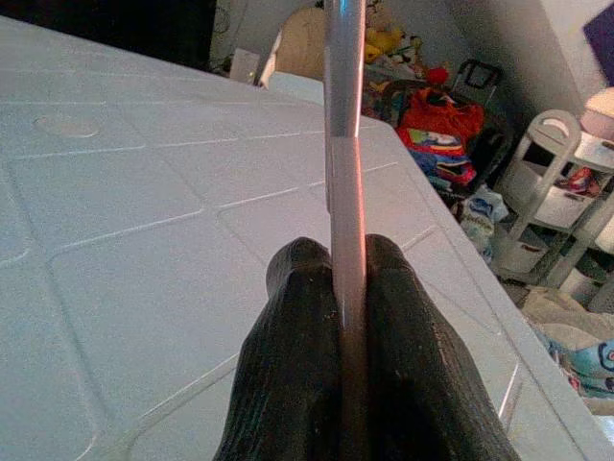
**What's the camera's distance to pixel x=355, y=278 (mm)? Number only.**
75

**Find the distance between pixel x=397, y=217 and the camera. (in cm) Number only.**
36.5

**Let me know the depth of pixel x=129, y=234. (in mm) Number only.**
223

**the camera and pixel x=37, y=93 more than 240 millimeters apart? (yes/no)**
yes

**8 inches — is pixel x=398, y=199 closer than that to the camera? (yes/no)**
no

